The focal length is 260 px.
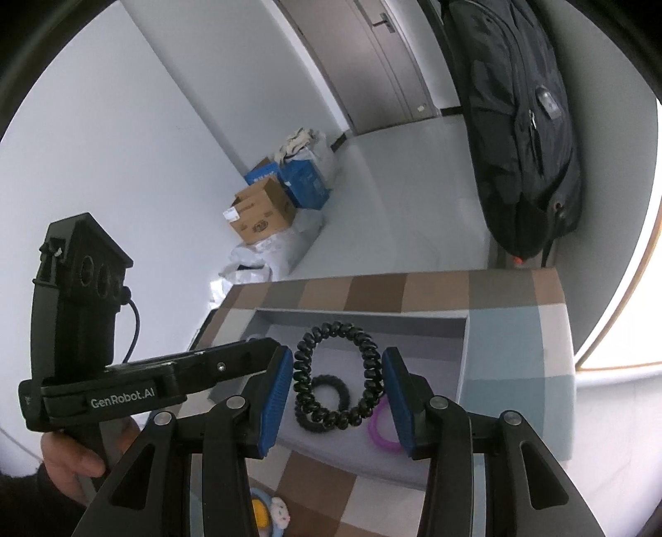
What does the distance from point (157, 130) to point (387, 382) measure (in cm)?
129.3

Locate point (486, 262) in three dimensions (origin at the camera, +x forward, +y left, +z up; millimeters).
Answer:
(707, -466, 79)

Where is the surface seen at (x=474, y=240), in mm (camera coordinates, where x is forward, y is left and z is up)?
(782, -470, 161)

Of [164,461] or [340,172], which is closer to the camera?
[164,461]

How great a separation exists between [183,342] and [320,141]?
1306 millimetres

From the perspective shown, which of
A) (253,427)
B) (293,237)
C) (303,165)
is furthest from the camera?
(303,165)

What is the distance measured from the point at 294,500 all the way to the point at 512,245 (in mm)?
440

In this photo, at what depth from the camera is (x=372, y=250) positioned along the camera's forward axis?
977mm

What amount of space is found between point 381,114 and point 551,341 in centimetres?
242.6

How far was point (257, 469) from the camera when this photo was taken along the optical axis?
0.18 metres

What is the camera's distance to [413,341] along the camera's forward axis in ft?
0.56

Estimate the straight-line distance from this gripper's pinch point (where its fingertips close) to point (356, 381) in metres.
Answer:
0.08

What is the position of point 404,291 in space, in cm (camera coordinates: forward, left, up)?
(24.2, -6.4, -0.4)

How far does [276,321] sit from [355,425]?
14.3cm

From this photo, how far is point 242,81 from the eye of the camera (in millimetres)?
1123

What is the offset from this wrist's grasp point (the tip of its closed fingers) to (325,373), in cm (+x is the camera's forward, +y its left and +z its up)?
(9.0, 1.3, -4.0)

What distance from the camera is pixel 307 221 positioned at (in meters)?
1.17

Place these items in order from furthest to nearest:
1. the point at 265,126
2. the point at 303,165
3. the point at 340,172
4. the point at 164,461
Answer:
1. the point at 340,172
2. the point at 265,126
3. the point at 303,165
4. the point at 164,461

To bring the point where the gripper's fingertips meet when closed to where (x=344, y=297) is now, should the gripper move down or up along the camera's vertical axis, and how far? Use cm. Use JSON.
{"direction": "up", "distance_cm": 2.5}

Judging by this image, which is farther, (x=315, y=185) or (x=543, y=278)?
(x=315, y=185)

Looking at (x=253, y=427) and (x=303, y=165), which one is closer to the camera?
(x=253, y=427)

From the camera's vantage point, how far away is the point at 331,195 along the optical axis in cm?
145.8

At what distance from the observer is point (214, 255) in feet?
3.61

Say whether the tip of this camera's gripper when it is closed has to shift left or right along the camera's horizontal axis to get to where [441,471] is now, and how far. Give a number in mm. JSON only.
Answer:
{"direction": "right", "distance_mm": 24}

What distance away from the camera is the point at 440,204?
98.4 cm

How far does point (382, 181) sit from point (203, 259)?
102.0cm

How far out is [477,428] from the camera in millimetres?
65
